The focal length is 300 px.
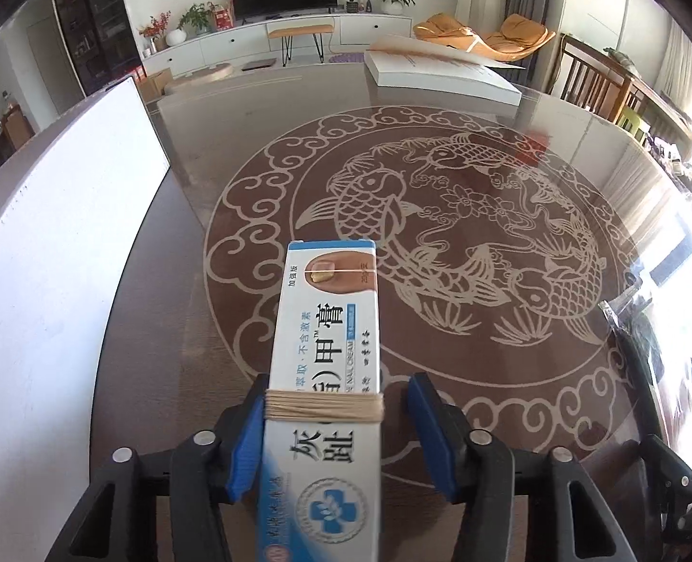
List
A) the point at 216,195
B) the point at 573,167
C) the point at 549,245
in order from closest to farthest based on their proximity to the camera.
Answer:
the point at 549,245, the point at 216,195, the point at 573,167

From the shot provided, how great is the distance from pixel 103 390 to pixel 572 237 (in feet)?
1.089

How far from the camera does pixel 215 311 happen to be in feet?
0.472

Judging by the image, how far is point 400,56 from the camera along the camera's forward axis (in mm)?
326

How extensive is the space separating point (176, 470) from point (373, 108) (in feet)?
1.041

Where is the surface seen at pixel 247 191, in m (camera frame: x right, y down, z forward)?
(-0.069, -0.065, 0.194)

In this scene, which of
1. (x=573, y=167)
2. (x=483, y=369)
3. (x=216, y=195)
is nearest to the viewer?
(x=483, y=369)

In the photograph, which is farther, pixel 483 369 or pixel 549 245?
pixel 549 245

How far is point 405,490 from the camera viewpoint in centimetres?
9.8

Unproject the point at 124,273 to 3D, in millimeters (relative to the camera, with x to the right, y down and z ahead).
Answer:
(-150, -8, 159)

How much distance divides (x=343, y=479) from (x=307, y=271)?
0.276 feet

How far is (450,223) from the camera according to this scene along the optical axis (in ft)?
0.578

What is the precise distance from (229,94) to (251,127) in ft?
0.440

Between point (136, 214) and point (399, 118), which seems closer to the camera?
point (136, 214)

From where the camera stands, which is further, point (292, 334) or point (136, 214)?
point (136, 214)

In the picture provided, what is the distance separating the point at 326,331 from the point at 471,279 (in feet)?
0.297

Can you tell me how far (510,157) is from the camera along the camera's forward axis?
0.227 metres

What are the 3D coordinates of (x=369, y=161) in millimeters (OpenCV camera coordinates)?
(18, -91, 210)

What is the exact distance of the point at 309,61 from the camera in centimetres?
179.0

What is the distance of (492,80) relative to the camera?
12.01 inches

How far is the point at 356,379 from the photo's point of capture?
10.0 cm

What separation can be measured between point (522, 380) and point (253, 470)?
0.128 metres

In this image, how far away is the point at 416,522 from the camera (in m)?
0.089
